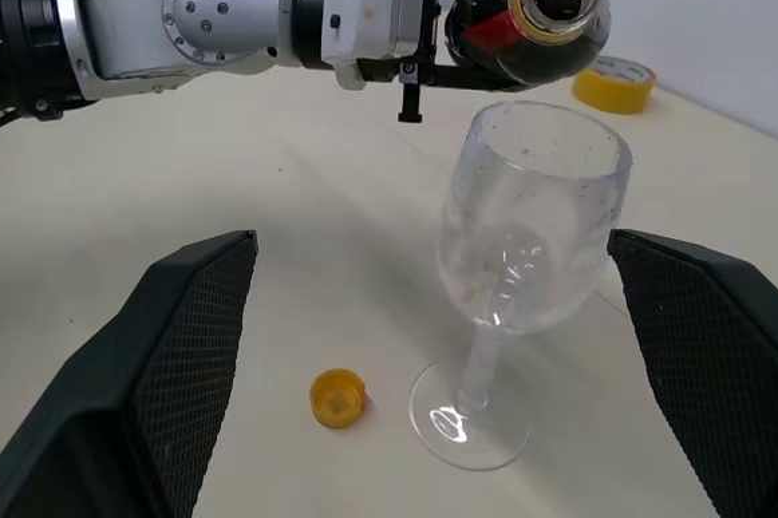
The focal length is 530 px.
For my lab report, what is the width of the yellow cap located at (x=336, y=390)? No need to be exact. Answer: Close to 0.03 meters.
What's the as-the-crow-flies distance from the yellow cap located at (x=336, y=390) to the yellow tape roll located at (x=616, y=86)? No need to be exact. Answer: Roughly 0.48 meters in a straight line.
